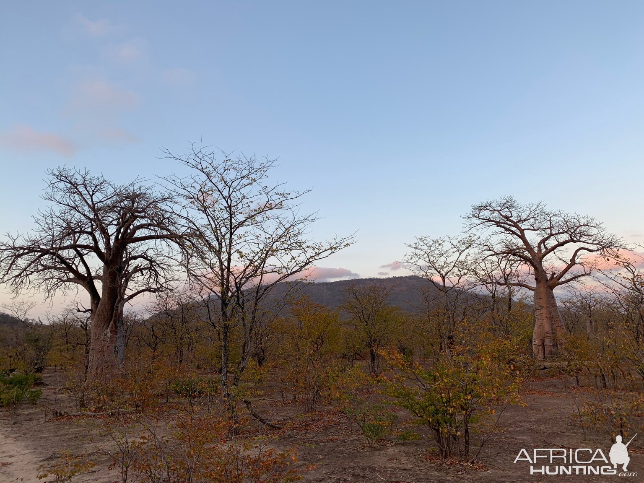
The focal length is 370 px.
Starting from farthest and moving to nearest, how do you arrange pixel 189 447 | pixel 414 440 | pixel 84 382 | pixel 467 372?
1. pixel 84 382
2. pixel 414 440
3. pixel 467 372
4. pixel 189 447

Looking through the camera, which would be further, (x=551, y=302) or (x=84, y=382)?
(x=551, y=302)

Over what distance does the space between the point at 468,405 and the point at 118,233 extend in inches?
482

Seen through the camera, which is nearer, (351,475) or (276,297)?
(351,475)

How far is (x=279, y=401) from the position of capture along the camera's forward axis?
1324 centimetres

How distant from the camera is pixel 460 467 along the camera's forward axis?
539cm

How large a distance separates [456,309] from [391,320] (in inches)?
288

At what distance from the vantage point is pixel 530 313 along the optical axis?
15805 mm

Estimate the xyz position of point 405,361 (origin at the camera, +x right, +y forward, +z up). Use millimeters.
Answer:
(1283, 5742, -1851)

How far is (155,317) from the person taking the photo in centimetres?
2581

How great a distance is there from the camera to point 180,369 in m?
14.6

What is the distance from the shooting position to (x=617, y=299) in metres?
7.34

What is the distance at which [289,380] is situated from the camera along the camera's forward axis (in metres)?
11.1

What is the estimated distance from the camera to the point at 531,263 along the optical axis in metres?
19.4

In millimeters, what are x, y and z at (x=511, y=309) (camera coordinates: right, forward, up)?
(9406, 18516, -3365)

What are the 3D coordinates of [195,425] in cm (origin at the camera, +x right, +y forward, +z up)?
(-148, 436, -215)

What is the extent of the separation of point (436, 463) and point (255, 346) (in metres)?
12.1

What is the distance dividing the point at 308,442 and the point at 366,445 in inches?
50.9

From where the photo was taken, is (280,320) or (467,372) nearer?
(467,372)

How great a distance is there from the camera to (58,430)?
370 inches

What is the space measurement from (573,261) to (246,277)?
673 inches

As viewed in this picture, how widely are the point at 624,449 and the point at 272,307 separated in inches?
251

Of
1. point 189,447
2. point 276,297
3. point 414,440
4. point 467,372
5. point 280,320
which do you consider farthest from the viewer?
point 280,320
